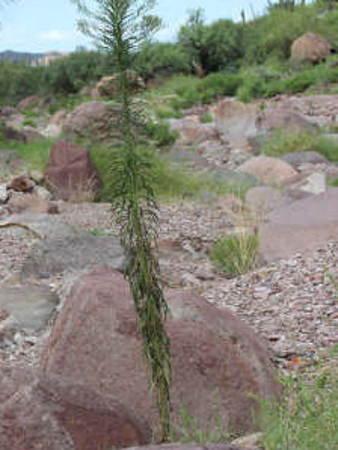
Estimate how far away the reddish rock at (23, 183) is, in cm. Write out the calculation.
Endpoints: (8, 184), (35, 183)
Real size: about 31.8 cm
Apparent size = sqrt((35 - 8)^2 + (184 - 183)^2) = 27 px
Focal length: about 780 px
Distance from the camera = focal length * real size / apparent size = 780 * 31.8 / 27 = 918.7 cm
